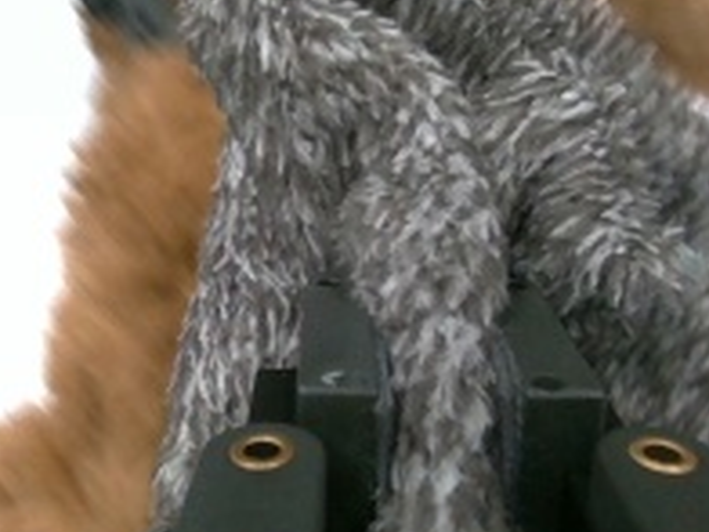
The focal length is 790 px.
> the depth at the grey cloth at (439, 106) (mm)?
Looks like 104mm.
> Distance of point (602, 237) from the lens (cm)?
10.5cm from the camera.
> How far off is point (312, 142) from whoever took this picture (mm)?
Its depth is about 108mm.
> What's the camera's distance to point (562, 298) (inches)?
Close to 4.2in.
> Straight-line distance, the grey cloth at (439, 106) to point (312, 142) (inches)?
I get 0.7in.
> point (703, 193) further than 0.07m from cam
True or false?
true
